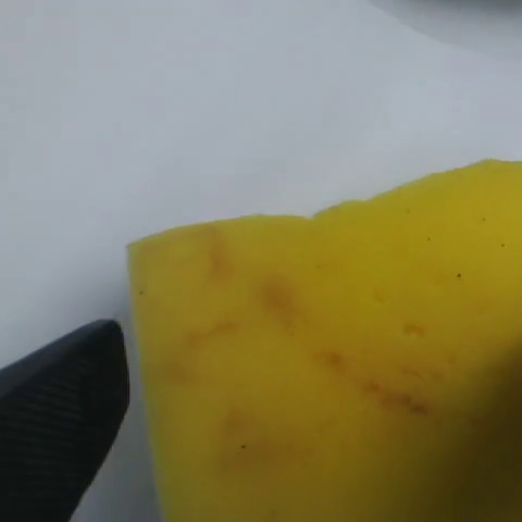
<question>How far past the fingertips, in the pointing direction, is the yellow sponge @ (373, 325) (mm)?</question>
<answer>12</answer>
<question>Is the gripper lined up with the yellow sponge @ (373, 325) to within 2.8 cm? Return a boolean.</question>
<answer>True</answer>
